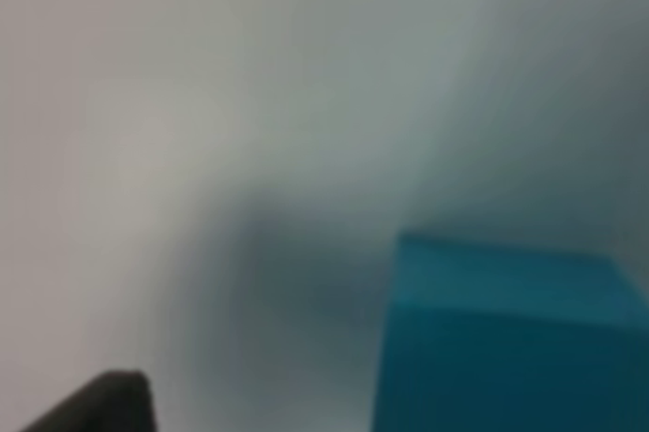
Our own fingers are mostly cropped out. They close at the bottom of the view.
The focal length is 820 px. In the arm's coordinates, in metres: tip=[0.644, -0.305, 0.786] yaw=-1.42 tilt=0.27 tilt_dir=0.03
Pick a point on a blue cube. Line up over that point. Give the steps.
Blue cube: at (511, 389)
Spot straight below the gripper: (465, 414)
Gap right in the image ≈ 0.005 m
Gap up in the image ≈ 0.008 m
Image right, in the arm's axes = (cos(yaw), sin(yaw)) = (cos(-1.42), sin(-1.42)) = (0.150, -0.989)
Image up, in the arm's axes = (-sin(yaw), cos(yaw)) = (0.989, 0.150)
Move = gap right × image right + gap up × image up = 0.005 × (0.150, -0.989) + 0.008 × (0.989, 0.150) = (0.009, -0.004) m
Target = tip + move = (0.644, -0.305) + (0.009, -0.004) = (0.653, -0.309) m
Distance to move = √(0.009² + (-0.004)²) = 0.010 m
Lined up to begin with (within 0.02 m)? 0.010 < 0.02, so yes
